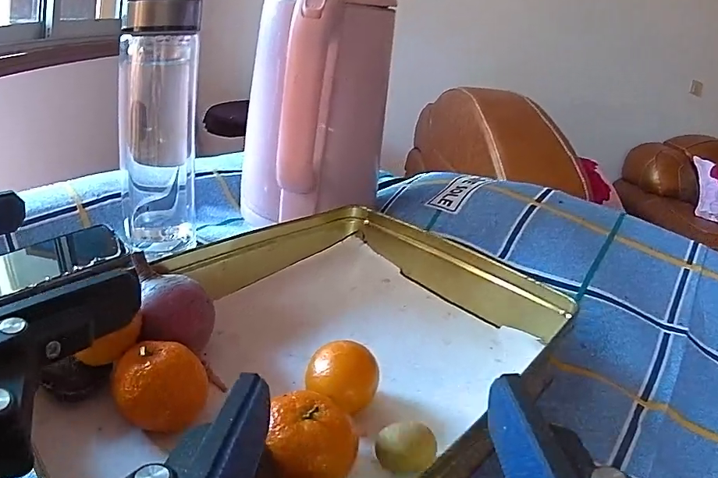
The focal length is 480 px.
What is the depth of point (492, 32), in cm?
221.0
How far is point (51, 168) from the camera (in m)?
1.309
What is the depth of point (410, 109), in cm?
240.3
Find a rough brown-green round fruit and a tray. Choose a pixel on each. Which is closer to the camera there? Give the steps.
Rough brown-green round fruit: pixel (403, 445), depth ≈ 19.9 cm
Tray: pixel (472, 283), depth ≈ 33.2 cm
Comparison: 19.9 < 33.2
Answer: rough brown-green round fruit
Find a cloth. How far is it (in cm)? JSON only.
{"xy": [698, 378], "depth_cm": 27.8}
